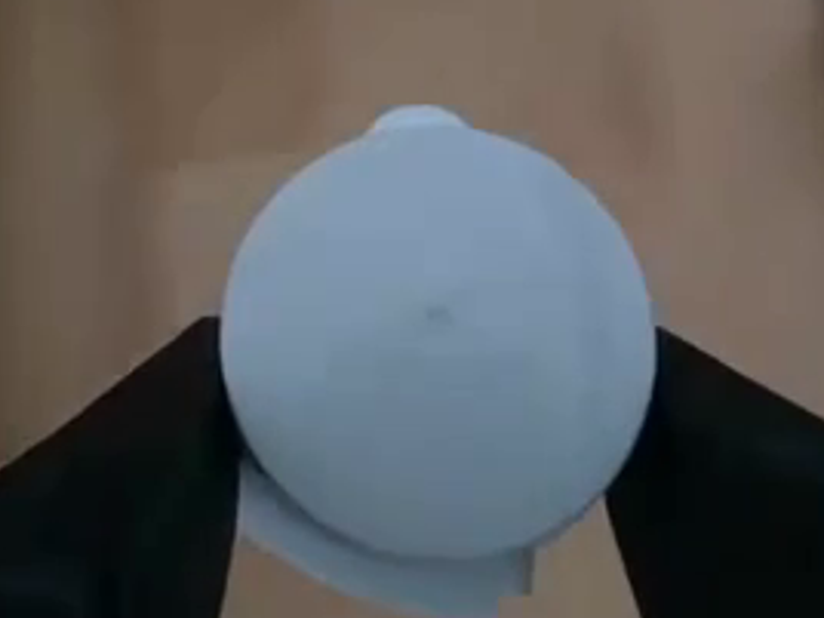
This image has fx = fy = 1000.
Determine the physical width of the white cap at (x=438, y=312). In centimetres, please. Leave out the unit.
3.8

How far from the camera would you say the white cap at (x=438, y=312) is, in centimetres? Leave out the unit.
8.8

